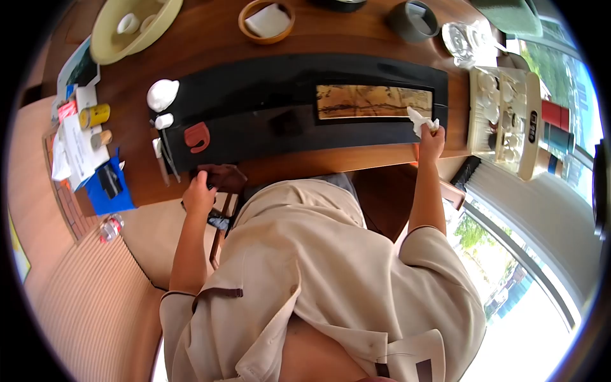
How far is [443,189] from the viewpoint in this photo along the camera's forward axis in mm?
863

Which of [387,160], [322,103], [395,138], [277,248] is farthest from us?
[387,160]

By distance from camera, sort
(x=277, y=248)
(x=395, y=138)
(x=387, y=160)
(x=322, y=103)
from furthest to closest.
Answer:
(x=387, y=160)
(x=395, y=138)
(x=322, y=103)
(x=277, y=248)

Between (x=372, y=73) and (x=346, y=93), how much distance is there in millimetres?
102

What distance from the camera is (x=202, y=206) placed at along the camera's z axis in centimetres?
42.5

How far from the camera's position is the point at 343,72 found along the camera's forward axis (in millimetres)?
431

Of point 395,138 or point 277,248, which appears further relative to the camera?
point 395,138

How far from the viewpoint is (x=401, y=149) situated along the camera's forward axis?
1.942 ft

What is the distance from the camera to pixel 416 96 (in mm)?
479

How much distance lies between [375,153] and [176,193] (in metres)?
0.622

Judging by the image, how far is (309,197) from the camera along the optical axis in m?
0.386

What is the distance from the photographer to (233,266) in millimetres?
219

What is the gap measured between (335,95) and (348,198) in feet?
0.868

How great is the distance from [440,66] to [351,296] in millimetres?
733

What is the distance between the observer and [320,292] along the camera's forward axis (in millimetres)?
169

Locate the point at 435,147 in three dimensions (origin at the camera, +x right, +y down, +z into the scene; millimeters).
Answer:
(314, -102, 408)

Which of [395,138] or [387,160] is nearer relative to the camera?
[395,138]

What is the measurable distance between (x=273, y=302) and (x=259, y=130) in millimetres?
406

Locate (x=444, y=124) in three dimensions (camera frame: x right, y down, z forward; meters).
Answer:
(0.478, -0.227, 0.544)

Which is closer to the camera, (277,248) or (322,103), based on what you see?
(277,248)

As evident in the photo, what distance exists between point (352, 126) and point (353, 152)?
0.079 meters

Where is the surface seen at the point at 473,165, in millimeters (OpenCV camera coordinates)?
(1884, -269, 1655)

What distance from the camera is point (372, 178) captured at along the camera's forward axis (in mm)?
1327
